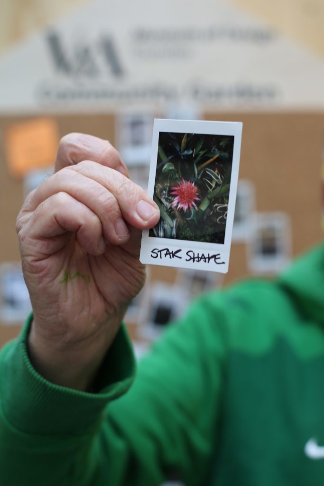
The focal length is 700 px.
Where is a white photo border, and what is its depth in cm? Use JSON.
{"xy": [186, 247], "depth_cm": 40.9}
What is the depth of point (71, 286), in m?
0.440
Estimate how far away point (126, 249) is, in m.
0.445
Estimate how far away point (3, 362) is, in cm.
47.3
